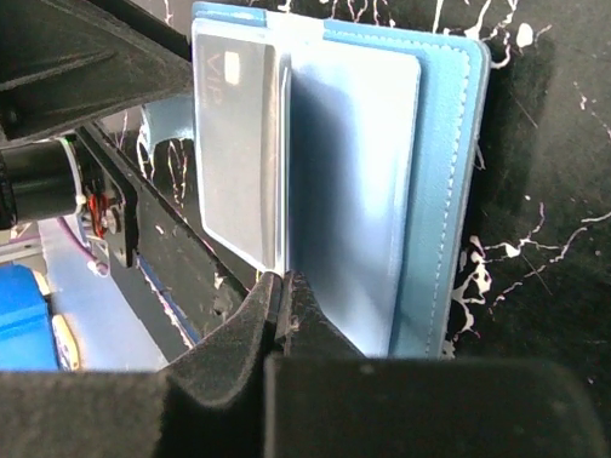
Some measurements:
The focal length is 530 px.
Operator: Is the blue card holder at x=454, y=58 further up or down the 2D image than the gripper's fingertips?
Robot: Up
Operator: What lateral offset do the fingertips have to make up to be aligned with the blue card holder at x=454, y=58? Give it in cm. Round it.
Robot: 4 cm right
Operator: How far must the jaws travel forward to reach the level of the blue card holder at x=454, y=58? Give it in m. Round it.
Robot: Approximately 0.03 m
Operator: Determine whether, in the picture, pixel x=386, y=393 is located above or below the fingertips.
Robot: Below
